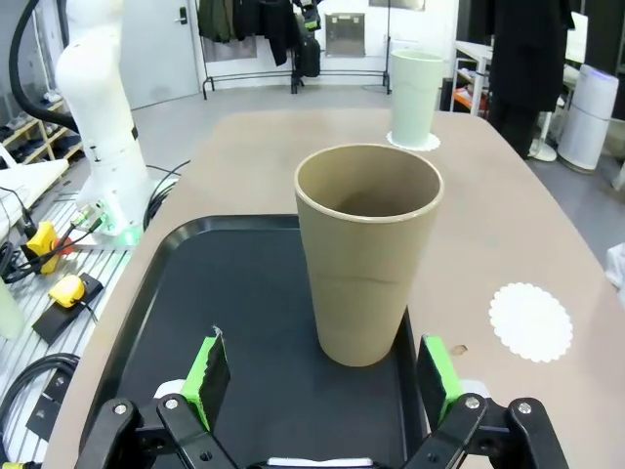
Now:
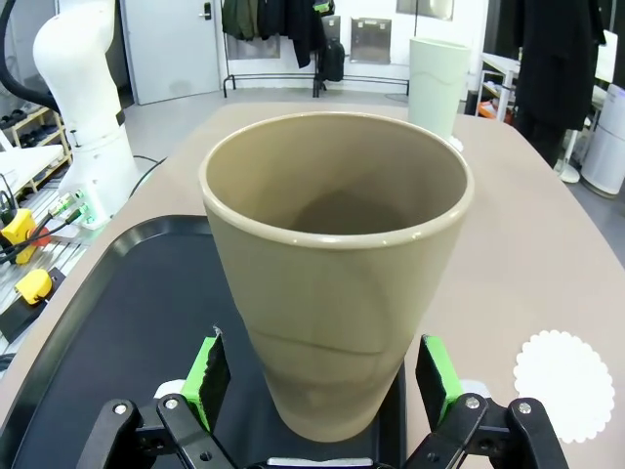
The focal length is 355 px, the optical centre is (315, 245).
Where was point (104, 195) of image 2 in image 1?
[124, 204]
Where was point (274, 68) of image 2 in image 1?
[252, 68]
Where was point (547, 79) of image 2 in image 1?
[518, 66]
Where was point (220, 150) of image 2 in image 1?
[300, 174]
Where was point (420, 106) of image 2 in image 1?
[401, 112]
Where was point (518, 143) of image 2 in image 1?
[488, 134]
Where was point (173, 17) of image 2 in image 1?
[149, 23]
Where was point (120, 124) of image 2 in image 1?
[135, 138]
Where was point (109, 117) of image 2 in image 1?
[125, 133]
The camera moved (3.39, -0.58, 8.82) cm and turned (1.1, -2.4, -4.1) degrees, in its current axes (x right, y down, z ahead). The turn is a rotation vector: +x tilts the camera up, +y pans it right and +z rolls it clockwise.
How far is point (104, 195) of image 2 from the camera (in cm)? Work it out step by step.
Match in image 1: (124, 204)
Lens distortion: too large to triangulate
Depth by eye: about 54.8 cm
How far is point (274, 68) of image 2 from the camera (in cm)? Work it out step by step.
Match in image 1: (252, 68)
Lens distortion: too large to triangulate
Depth by eye: about 354.8 cm
